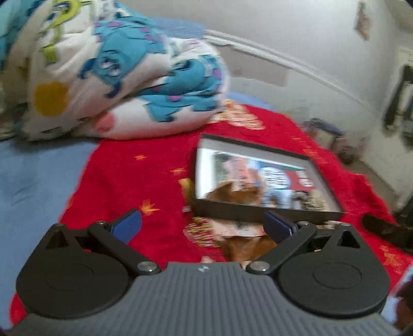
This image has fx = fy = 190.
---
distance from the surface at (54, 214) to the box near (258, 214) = 340 mm
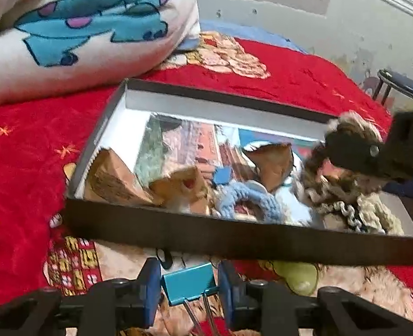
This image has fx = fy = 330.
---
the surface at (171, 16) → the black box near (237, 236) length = 359 mm
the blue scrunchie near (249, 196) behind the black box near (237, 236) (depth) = 52 mm
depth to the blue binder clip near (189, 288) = 138 mm
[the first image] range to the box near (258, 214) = 305 mm
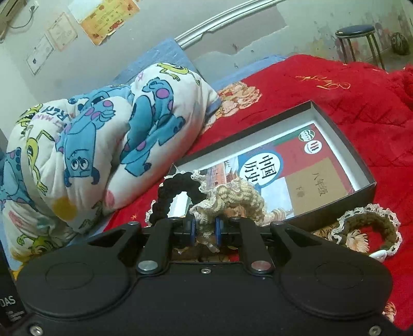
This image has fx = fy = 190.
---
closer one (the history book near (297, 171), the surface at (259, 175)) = The history book near (297, 171)
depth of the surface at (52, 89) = 1047 mm
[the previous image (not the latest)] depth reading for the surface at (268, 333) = 71 mm
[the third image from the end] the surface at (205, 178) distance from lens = 384 mm
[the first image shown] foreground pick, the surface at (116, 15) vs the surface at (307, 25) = The surface at (116, 15)
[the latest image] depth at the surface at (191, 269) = 57 mm
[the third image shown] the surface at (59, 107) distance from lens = 558 mm
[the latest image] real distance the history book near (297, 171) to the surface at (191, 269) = 249 mm
